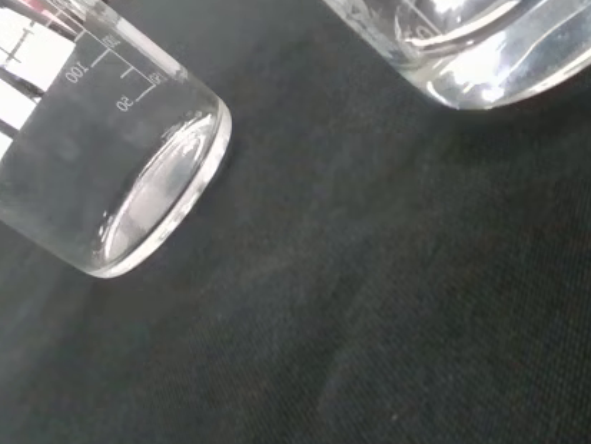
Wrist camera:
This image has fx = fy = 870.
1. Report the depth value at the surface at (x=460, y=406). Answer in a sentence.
Its depth is about 106mm.
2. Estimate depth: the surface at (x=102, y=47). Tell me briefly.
Maybe 229mm.
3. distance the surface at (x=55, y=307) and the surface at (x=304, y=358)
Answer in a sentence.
The distance is about 145mm.
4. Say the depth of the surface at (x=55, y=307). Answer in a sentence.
The surface at (x=55, y=307) sits about 266mm away.
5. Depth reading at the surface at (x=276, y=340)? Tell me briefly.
150mm, roughly.
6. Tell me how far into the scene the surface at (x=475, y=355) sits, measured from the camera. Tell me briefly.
109mm, roughly.
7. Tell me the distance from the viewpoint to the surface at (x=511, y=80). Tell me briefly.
Around 131mm.
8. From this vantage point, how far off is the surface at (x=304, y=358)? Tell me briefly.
140mm or so.
